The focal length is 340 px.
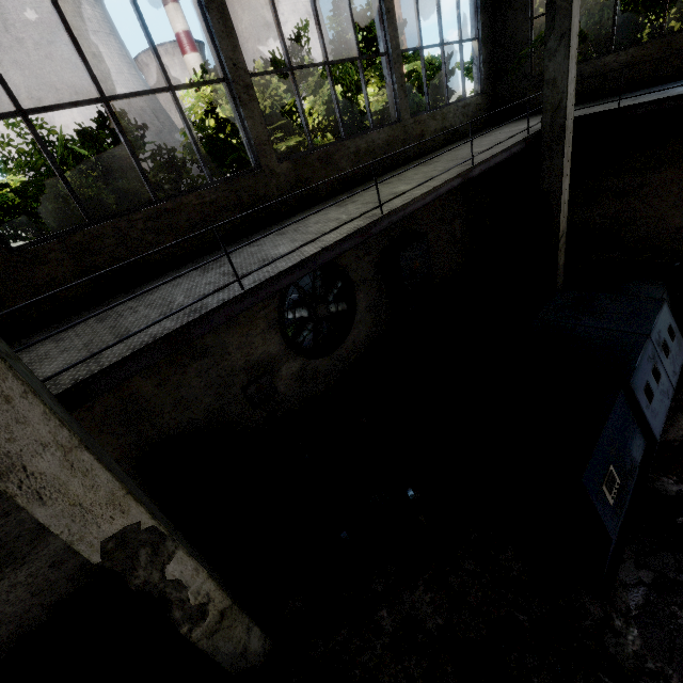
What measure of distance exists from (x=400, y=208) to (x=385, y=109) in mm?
10114

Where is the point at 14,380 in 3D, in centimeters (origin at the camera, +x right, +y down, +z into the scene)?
(-197, 23, 206)

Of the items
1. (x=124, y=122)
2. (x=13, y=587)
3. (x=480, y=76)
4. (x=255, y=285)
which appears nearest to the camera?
(x=255, y=285)

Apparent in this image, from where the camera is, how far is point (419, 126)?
8.48m

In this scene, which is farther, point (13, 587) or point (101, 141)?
point (101, 141)

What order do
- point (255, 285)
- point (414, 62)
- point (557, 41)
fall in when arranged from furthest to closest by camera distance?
point (414, 62) → point (557, 41) → point (255, 285)

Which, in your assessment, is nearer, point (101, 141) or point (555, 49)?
point (555, 49)

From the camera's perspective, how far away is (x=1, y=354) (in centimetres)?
201

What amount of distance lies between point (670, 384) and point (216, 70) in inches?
598

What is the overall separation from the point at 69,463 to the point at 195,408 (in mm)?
3773

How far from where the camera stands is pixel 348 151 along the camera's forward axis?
7.14 meters

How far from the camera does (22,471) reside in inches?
85.7

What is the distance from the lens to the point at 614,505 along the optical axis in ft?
11.7

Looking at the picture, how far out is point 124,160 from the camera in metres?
16.7

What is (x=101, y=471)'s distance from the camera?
2.49 meters

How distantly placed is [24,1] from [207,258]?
7544cm

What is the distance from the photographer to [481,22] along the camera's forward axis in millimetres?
9320

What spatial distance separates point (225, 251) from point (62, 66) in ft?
244

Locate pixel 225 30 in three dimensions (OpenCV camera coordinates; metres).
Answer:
(-1.73, -4.66, 5.11)

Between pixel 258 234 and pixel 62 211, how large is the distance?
16.9 metres

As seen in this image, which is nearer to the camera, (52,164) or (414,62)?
(52,164)

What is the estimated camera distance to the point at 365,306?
8508mm

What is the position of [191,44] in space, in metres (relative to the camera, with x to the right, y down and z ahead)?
(-29.72, -58.91, 67.69)
